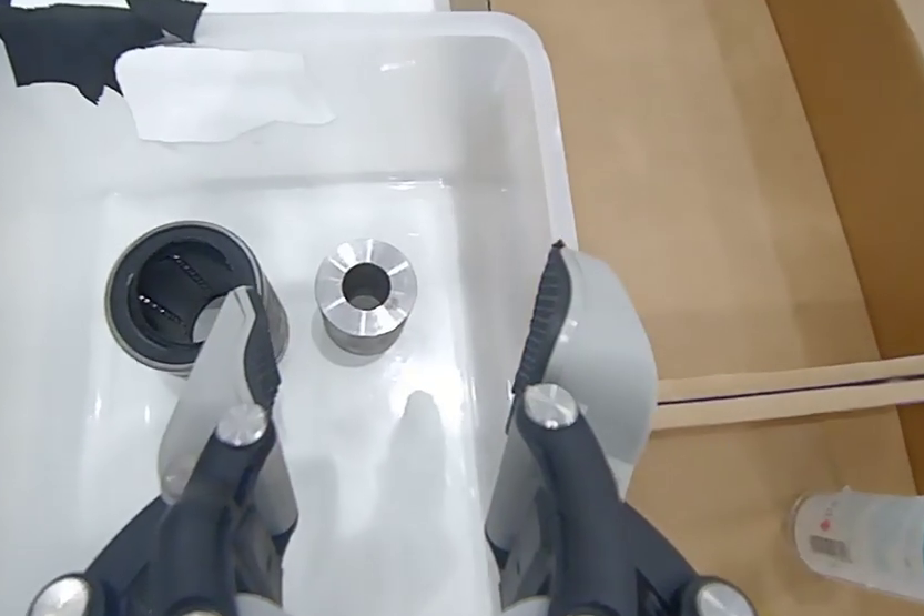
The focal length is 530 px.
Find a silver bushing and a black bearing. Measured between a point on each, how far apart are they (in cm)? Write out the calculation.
Silver bushing: pixel (365, 296), depth ≈ 21.4 cm
Black bearing: pixel (180, 291), depth ≈ 20.3 cm
Difference in the image plane ≈ 7.0 cm
Depth difference = 21.4 - 20.3 = 1.1 cm
Straight-line distance = sqrt(difference in the image plane^2 + depth difference^2) = sqrt(7.0^2 + 1.1^2) = 7.1 cm
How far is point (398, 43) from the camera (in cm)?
18.2
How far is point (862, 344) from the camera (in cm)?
26.5
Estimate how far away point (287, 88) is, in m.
0.199
